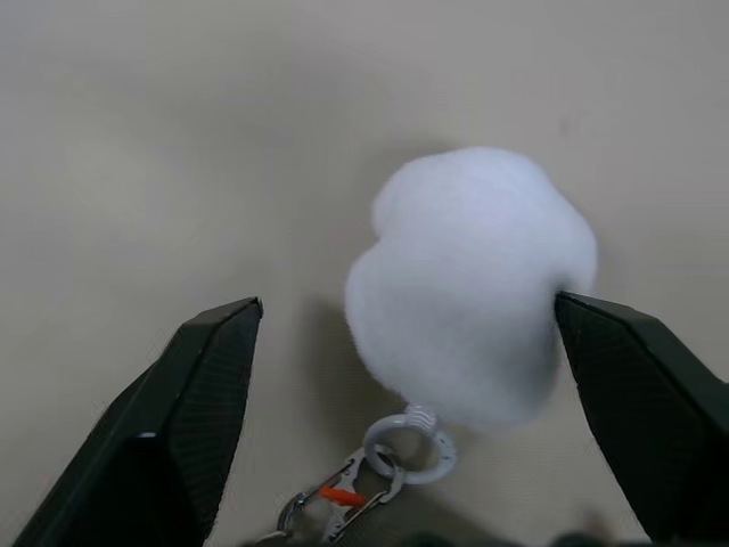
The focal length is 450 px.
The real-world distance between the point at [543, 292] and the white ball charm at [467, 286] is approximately 17 millimetres.
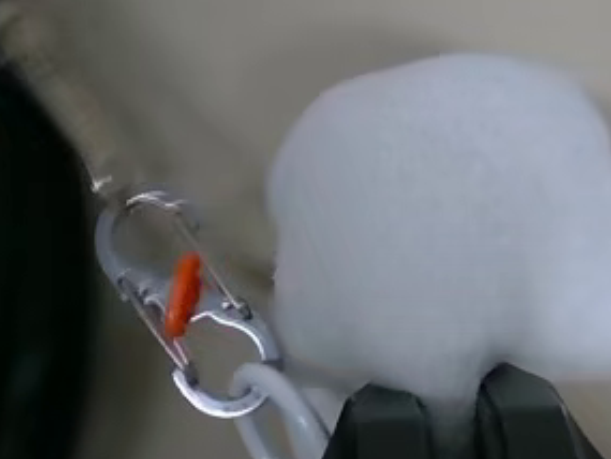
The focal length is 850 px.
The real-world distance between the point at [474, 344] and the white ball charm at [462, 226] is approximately 13 millimetres.
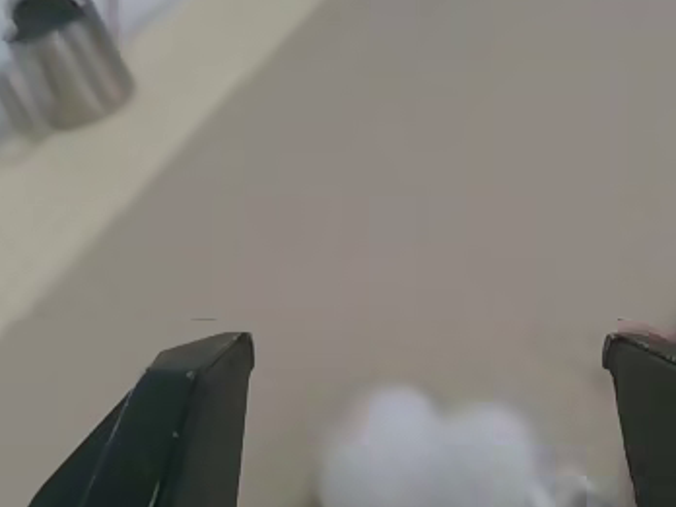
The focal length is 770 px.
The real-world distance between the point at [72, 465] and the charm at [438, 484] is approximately 169 millimetres.
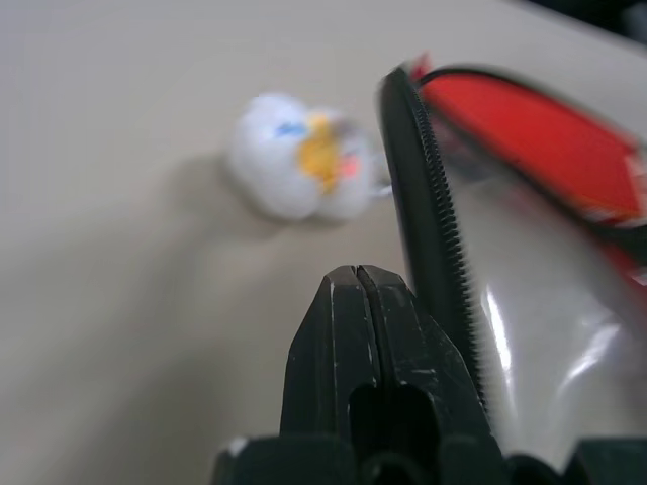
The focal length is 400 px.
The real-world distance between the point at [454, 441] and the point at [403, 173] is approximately 60 millimetres.
